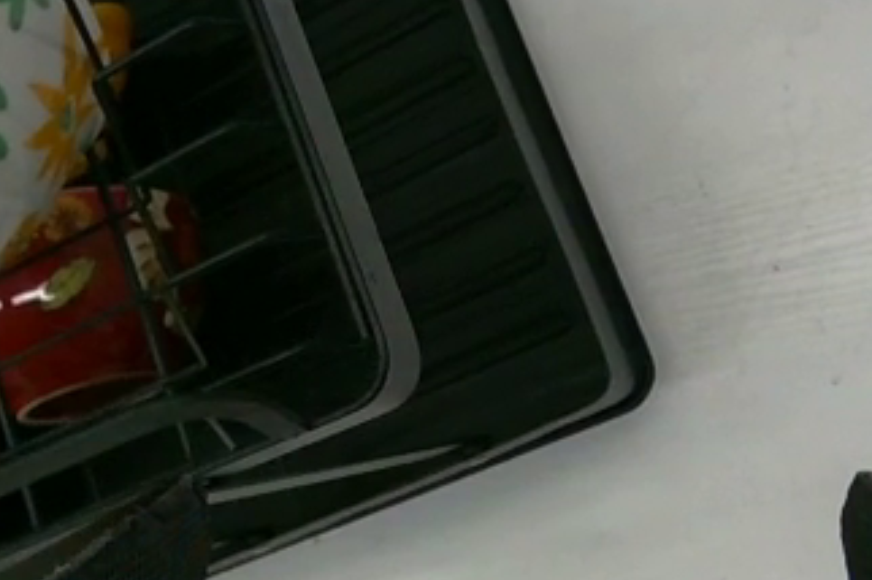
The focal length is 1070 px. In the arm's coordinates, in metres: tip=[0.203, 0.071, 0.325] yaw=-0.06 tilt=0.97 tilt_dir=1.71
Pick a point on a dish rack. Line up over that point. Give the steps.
Dish rack: pixel (277, 63)
Spot straight below the gripper: (748, 441)
Error right in the picture ≈ -0.064 m
Error up in the picture ≈ 0.078 m
Picture right, in the arm's axes = (cos(yaw), sin(yaw)) = (cos(-0.06), sin(-0.06)) = (0.998, -0.060)
Picture up, in the arm's axes = (-sin(yaw), cos(yaw)) = (0.060, 0.998)
Move = error right × picture right + error up × picture up = -0.064 × (0.998, -0.060) + 0.078 × (0.060, 0.998) = (-0.059, 0.082) m
Goal = tip + move = (0.203, 0.071) + (-0.059, 0.082) = (0.144, 0.153) m
Length of the move = √((-0.059)² + 0.082²) = 0.101 m
Lined up before moving (within 0.02 m)? 0.101 ≥ 0.02, so no
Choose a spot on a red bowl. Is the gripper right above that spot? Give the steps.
Red bowl: pixel (60, 318)
Spot straight below the gripper: (748, 441)
Error right in the picture ≈ -0.239 m
Error up in the picture ≈ 0.047 m
Picture right, in the arm's axes = (cos(yaw), sin(yaw)) = (cos(-0.06), sin(-0.06)) = (0.998, -0.060)
Picture up, in the arm's axes = (-sin(yaw), cos(yaw)) = (0.060, 0.998)
Move = error right × picture right + error up × picture up = -0.239 × (0.998, -0.060) + 0.047 × (0.060, 0.998) = (-0.236, 0.061) m
Goal = tip + move = (0.203, 0.071) + (-0.236, 0.061) = (-0.033, 0.132) m
Length of the move = √((-0.236)² + 0.061²) = 0.244 m
Lined up (within 0.02 m)? 0.244 ≥ 0.02, so no
